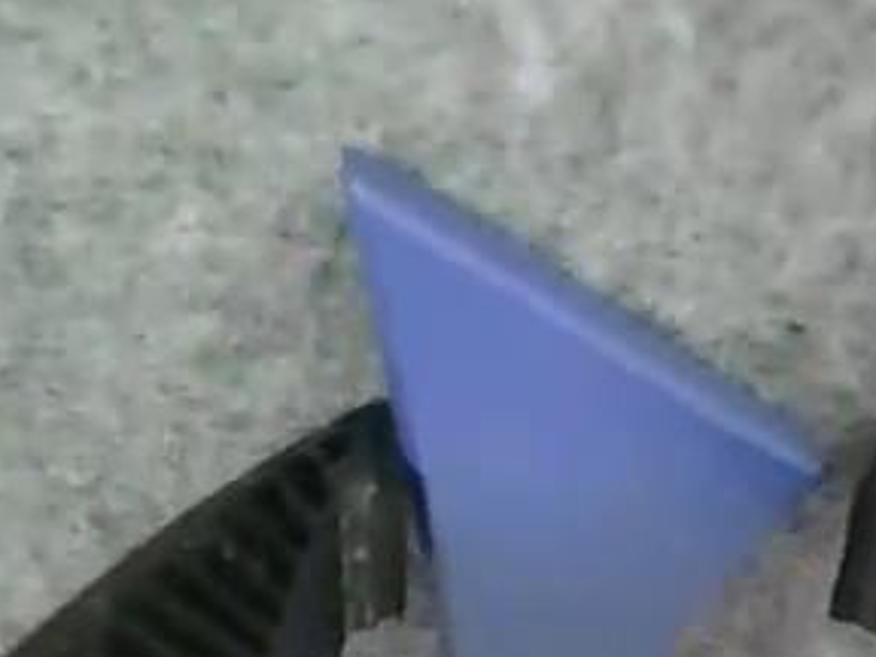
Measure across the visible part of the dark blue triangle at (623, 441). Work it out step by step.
Actual span ≈ 3.1 cm
Opposite edges: (414, 488), (776, 407)
Apparent span = √((776 - 414)² + (488 - 407)²) = 371 px
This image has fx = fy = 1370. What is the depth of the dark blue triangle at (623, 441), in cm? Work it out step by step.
Distance = focal length · actual span / apparent span = 1370 · 3.1 / 371 = 11.4 cm
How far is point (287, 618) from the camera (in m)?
0.098
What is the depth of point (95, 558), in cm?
12.1
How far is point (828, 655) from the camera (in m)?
0.130
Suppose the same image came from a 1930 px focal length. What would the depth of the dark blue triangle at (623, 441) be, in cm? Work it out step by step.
Distance = focal length · actual span / apparent span = 1930 · 3.1 / 371 = 16.1 cm
